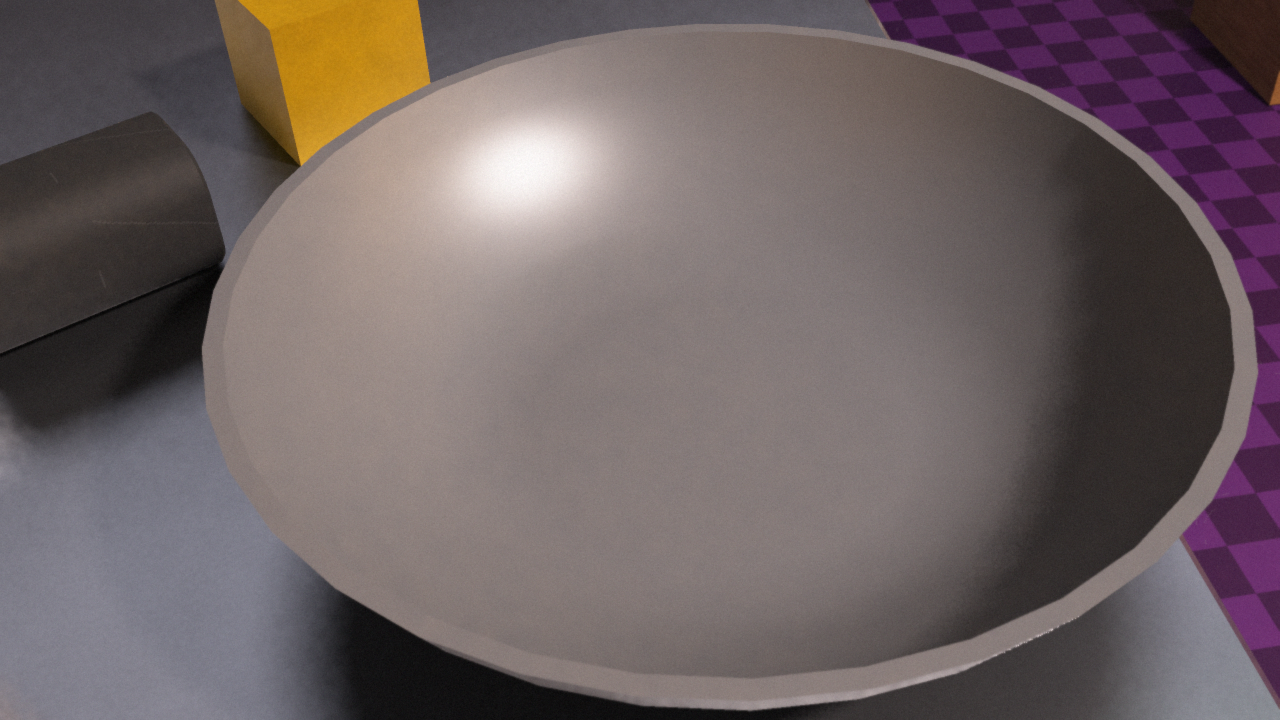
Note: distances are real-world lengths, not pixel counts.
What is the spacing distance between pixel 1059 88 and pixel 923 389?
1.70 m

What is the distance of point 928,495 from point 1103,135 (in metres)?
0.07

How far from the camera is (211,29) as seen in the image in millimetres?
349

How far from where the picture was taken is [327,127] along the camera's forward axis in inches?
11.83

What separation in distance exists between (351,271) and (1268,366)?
4.480 ft

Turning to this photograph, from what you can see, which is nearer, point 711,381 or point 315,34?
point 711,381

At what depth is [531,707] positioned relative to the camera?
19.9 cm

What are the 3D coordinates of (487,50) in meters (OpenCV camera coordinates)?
(-0.036, -0.073, 0.336)

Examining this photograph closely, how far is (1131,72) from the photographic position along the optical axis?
6.077 feet

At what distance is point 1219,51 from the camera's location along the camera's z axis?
6.179ft

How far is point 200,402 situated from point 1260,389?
1343 mm

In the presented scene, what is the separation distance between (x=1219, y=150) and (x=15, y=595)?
1.72 m

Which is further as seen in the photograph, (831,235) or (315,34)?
(315,34)

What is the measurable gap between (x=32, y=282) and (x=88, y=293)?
1.0cm

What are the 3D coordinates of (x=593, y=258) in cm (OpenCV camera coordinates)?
(-0.9, -1.9, 26.4)

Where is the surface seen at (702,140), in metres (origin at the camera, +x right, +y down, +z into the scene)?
(0.012, -0.042, 0.272)

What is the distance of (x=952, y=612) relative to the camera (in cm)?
19.2

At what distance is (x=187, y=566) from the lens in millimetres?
221

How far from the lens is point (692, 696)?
15.8 cm

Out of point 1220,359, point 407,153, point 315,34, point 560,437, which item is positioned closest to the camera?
point 1220,359

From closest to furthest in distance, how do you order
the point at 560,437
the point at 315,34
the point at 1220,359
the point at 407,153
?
1. the point at 1220,359
2. the point at 560,437
3. the point at 407,153
4. the point at 315,34

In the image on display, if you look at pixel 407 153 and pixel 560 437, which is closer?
pixel 560 437

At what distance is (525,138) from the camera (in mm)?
266
